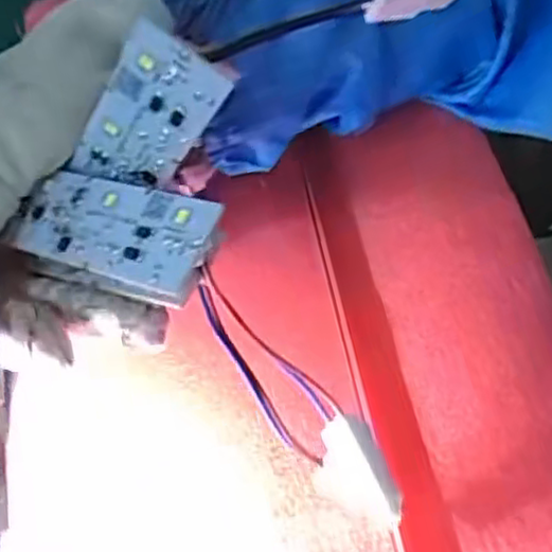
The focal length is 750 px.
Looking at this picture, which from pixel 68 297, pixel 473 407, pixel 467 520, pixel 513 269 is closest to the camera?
pixel 68 297

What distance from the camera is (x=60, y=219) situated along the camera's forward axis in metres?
0.19

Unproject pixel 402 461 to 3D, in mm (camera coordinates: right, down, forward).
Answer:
(39, 57, 232)

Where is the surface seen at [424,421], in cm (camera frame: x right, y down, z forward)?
(4.6, 4.6, 23.6)

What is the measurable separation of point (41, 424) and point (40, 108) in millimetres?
100

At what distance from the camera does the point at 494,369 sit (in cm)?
24.7

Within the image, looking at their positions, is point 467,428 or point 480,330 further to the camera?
point 480,330

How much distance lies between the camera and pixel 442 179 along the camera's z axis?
309mm

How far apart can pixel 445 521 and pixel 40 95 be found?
16.4 cm

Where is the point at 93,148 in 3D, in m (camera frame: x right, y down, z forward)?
(-0.048, -0.033, 0.197)

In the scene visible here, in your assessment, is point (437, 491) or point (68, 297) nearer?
point (68, 297)

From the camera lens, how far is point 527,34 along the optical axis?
31.0 cm

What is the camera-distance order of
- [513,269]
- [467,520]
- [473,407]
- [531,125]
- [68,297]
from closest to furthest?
[68,297] → [467,520] → [473,407] → [513,269] → [531,125]

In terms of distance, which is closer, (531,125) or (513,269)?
(513,269)

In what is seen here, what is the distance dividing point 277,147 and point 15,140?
10.7cm

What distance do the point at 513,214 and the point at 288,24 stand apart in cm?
13.4

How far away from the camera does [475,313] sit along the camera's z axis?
264 mm

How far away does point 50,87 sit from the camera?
20.1cm

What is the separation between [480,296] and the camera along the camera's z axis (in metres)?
0.27

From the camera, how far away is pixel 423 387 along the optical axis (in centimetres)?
24.3

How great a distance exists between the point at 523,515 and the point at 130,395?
4.89 inches

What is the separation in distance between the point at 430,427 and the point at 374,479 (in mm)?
51

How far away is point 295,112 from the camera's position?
0.906 feet
